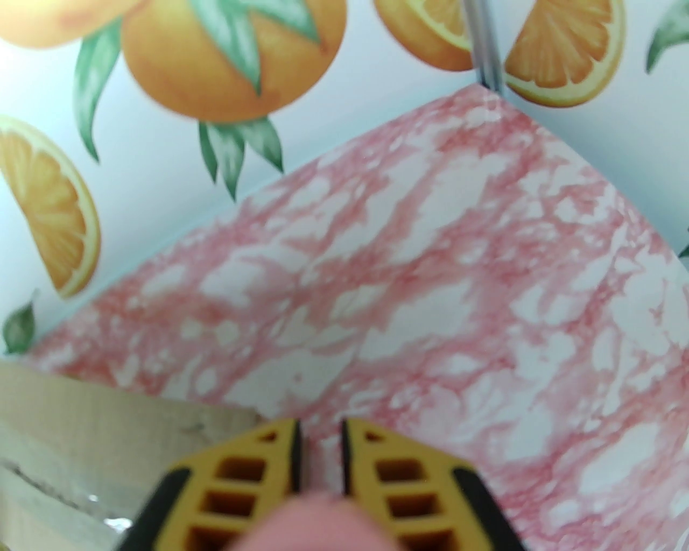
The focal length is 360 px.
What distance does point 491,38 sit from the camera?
0.39 meters

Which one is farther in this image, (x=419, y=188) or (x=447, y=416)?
(x=419, y=188)

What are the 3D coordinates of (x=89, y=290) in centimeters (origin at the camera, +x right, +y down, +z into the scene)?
(-41.0, 5.5, 52.4)

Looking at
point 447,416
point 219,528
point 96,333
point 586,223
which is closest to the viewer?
point 219,528

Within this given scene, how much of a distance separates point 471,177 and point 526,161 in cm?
7.2

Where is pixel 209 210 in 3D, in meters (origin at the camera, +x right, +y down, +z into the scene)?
(-0.166, -0.071, 0.504)

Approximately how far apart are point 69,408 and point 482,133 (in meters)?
0.47

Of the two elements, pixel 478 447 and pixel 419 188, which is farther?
pixel 419 188

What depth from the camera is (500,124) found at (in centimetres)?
38.6

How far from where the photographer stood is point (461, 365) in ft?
0.85

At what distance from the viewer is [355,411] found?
27.0 centimetres

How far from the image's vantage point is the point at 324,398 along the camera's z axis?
0.28m

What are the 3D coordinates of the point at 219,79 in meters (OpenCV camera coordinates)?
(-0.124, -0.214, 0.375)

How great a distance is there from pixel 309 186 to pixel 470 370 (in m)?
0.29

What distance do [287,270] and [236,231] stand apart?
4.31 inches

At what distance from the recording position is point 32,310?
1.658 ft

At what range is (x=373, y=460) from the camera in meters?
0.07

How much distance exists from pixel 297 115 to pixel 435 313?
1.006ft

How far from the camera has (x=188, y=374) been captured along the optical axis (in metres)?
0.35

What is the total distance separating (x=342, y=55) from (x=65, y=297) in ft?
1.98

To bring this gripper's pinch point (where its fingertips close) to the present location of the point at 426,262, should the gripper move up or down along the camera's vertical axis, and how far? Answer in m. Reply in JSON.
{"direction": "up", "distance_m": 0.045}

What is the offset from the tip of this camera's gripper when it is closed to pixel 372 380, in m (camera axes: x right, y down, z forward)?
(0.038, 0.051, 0.190)

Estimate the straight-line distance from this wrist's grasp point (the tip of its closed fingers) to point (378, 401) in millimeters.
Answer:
194

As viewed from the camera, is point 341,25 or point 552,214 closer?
point 552,214

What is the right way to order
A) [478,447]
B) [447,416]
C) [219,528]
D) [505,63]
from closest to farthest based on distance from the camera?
[219,528]
[478,447]
[447,416]
[505,63]

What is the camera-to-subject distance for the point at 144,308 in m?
0.43

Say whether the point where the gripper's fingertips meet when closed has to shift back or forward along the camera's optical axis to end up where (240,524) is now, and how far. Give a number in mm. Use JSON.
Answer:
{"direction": "back", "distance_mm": 45}
